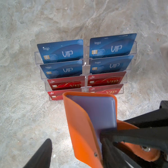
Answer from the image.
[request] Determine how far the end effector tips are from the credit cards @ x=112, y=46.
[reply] about 0.17 meters
